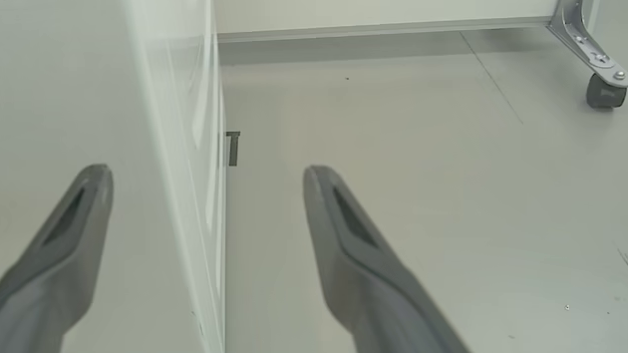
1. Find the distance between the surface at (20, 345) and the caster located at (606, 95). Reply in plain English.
Straight-line distance, the surface at (20, 345) to the caster located at (606, 95): 90 cm.
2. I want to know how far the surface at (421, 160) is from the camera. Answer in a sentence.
The photo places the surface at (421, 160) at a depth of 75 cm.
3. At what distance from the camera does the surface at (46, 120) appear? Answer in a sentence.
From the viewpoint of this photo, the surface at (46, 120) is 20 cm away.
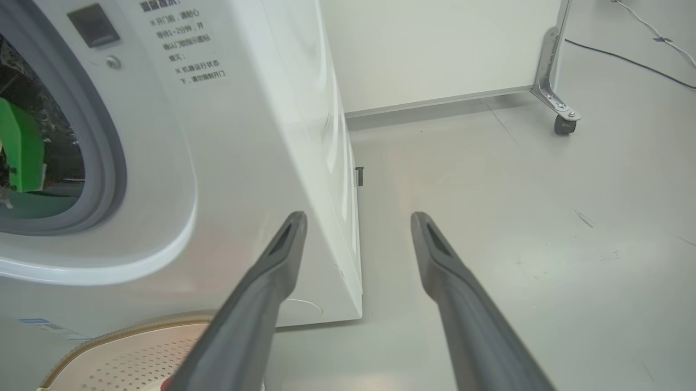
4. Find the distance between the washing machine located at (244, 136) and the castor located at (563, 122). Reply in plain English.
Straight-line distance, the washing machine located at (244, 136) to the castor located at (563, 122): 82 cm.
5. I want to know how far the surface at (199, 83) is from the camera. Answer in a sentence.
The photo places the surface at (199, 83) at a depth of 16 cm.
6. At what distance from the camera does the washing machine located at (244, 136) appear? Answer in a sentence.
From the viewpoint of this photo, the washing machine located at (244, 136) is 19 cm away.
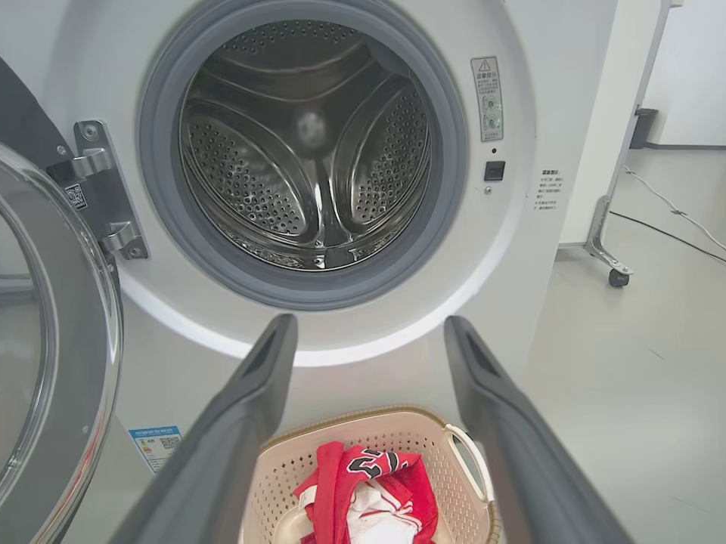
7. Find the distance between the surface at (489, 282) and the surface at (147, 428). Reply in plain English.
Straight-line distance, the surface at (489, 282) to the surface at (147, 428): 49 cm.
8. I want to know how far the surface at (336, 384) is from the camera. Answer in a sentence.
The photo places the surface at (336, 384) at a depth of 50 cm.
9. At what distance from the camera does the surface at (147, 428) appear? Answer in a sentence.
From the viewpoint of this photo, the surface at (147, 428) is 50 cm away.
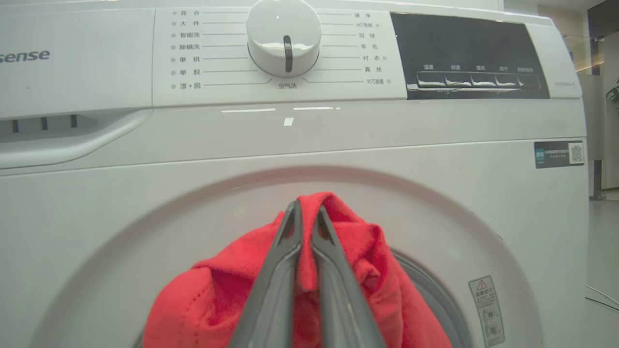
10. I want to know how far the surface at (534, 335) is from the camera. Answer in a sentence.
The photo places the surface at (534, 335) at a depth of 18 cm.
